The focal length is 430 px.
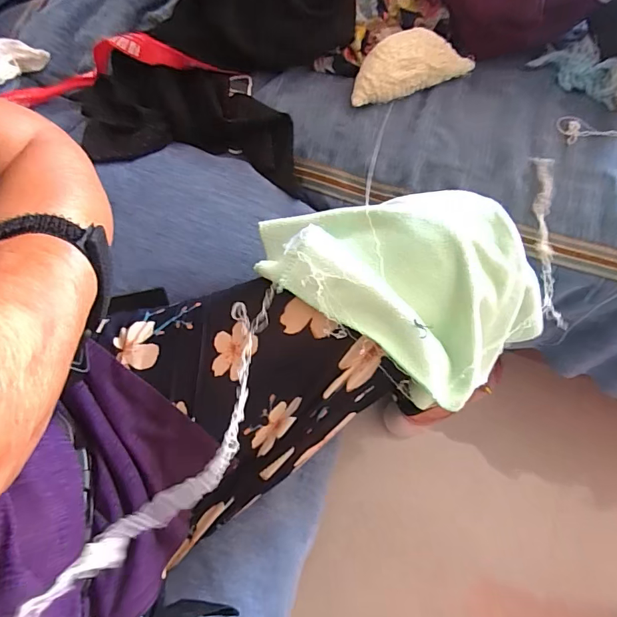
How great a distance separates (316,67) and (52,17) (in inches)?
11.88

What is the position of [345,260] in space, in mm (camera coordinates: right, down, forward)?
(26, -34, 307)

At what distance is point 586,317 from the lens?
47.3 cm

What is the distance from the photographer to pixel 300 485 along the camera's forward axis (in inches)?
16.89

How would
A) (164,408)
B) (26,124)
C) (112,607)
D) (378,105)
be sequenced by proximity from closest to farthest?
(26,124)
(112,607)
(164,408)
(378,105)

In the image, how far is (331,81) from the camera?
19.20 inches

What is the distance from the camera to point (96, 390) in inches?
12.12

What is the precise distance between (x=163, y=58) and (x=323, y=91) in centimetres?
17.0

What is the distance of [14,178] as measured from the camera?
8.16 inches

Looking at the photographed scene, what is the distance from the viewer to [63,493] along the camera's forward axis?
234 millimetres

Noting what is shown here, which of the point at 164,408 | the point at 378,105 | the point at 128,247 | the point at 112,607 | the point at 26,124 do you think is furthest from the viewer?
the point at 378,105

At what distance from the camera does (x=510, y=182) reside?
0.438m

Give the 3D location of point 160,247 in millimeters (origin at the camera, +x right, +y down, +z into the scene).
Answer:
(-143, -59, 414)

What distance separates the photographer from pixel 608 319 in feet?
1.511

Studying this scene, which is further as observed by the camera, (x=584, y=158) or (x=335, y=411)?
(x=584, y=158)

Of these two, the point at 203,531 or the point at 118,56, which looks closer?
the point at 203,531

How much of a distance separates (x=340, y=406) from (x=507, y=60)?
461 mm

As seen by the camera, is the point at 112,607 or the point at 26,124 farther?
the point at 112,607

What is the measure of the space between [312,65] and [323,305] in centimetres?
33.3

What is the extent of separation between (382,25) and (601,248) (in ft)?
1.120

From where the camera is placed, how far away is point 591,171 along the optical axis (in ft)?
1.466

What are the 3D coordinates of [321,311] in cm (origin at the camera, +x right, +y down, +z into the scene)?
(0.9, 0.2, 30.4)

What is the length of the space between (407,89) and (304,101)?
112 mm
